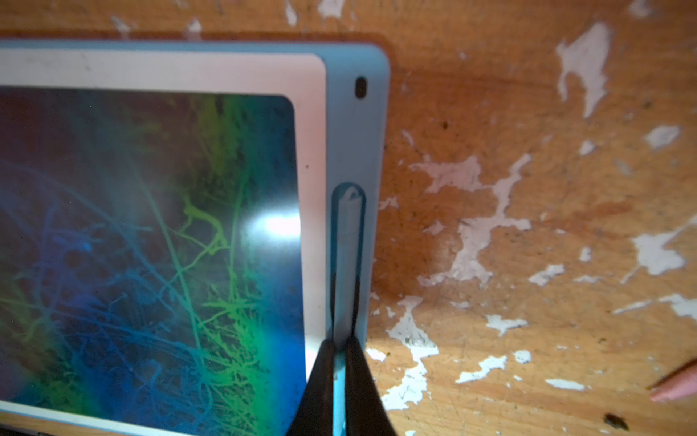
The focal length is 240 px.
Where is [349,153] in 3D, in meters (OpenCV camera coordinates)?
(0.002, -0.016, 0.072)

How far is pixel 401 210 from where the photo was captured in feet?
0.256

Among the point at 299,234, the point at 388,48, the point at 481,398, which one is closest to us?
the point at 388,48

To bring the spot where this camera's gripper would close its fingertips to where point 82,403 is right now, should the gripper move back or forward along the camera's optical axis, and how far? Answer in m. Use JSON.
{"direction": "forward", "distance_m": 0.044}

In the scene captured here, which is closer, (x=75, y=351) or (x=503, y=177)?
(x=503, y=177)

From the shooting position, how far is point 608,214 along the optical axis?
70 mm

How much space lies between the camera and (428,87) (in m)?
0.064

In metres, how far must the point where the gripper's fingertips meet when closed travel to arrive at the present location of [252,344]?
0.041

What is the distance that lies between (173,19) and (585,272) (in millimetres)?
139

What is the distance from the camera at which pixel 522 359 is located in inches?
3.71

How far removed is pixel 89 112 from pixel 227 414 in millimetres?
140

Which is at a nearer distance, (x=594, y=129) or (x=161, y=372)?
(x=594, y=129)

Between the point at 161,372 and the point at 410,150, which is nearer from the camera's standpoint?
the point at 410,150

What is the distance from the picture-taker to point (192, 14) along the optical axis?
6.3 centimetres

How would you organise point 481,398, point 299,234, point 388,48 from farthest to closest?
point 481,398
point 299,234
point 388,48

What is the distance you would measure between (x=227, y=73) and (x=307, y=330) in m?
0.088

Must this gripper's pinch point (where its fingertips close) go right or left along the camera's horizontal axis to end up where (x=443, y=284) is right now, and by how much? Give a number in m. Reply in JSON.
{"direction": "right", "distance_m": 0.035}

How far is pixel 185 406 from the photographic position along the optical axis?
12.9 cm

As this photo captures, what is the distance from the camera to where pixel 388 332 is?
0.321 ft

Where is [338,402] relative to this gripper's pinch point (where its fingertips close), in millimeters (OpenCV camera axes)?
(-2, 26, 12)

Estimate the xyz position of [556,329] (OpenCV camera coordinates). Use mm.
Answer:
(77, 39, 87)

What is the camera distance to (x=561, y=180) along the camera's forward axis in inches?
2.70

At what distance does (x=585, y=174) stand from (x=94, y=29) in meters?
0.140

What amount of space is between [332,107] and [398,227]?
0.040m

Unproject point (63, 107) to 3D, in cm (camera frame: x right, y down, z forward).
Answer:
(-8.1, -2.9, 7.1)

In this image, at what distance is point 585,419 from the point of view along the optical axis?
4.00 inches

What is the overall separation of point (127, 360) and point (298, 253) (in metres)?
0.108
